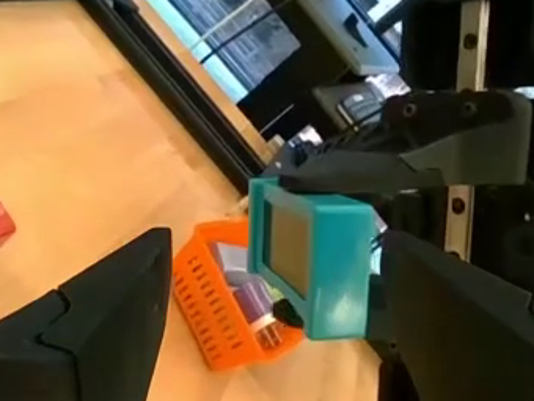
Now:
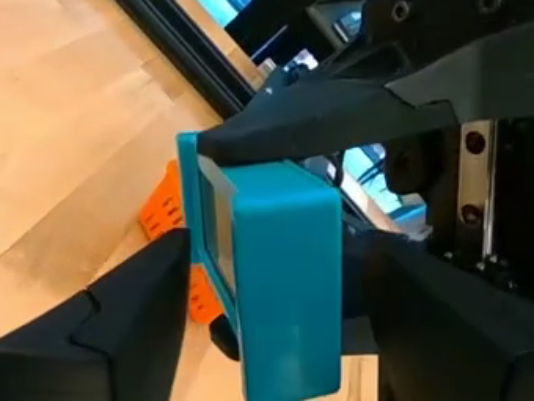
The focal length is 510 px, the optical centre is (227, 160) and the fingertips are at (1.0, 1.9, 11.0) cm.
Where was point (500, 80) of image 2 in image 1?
[472, 159]
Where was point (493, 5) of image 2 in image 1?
[470, 111]
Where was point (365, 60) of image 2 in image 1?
[385, 141]
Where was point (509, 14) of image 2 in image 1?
[479, 118]
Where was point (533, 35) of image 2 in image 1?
[493, 132]
